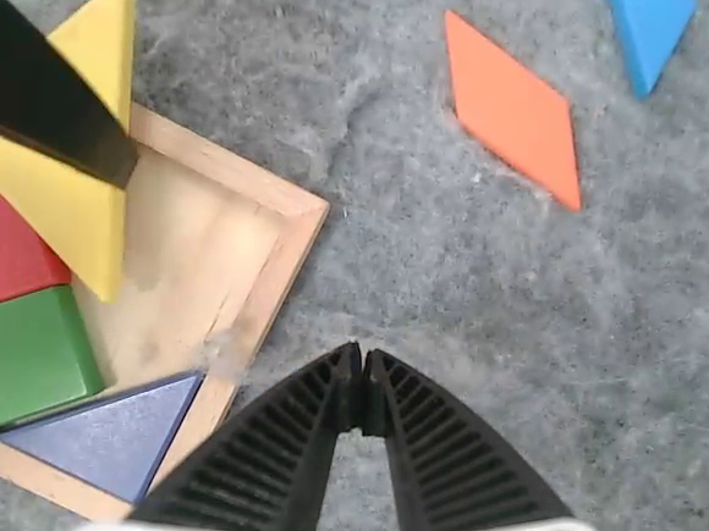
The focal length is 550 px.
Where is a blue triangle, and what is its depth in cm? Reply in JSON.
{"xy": [647, 25], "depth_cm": 17.9}
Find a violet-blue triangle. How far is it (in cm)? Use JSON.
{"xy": [116, 432], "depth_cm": 17.6}
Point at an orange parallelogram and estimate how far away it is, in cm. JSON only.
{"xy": [514, 103], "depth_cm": 17.7}
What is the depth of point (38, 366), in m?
0.173
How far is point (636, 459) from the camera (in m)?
0.186
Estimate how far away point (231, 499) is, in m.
0.084
